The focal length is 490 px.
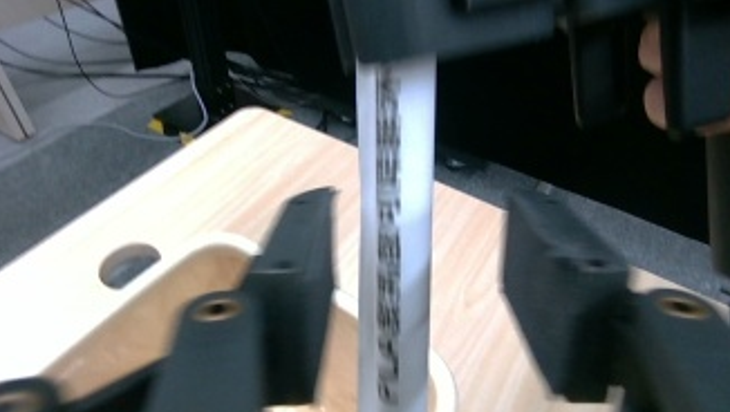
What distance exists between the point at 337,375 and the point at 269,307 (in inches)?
8.51

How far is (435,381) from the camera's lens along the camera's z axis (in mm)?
204

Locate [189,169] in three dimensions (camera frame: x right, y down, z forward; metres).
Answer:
(-0.186, -0.039, 0.521)

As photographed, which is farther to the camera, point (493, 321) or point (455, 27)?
point (493, 321)

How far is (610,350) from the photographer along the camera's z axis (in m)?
0.072

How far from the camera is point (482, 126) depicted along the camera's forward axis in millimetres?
1010

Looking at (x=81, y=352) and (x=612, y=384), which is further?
(x=81, y=352)

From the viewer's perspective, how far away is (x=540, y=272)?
0.081 m

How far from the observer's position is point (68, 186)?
1428mm

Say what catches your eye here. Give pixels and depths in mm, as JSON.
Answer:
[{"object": "tube", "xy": [392, 296], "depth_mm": 109}]

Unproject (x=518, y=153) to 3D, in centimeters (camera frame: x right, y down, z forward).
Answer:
(32.0, -11.0, 99.7)

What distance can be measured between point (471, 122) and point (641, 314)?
0.993 meters

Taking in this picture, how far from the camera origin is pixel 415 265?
10.8 centimetres

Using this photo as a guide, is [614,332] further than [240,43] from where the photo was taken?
No

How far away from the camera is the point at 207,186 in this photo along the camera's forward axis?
50.2cm

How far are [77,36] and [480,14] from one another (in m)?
2.383

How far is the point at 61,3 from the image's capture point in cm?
149.4

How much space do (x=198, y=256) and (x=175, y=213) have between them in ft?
0.804
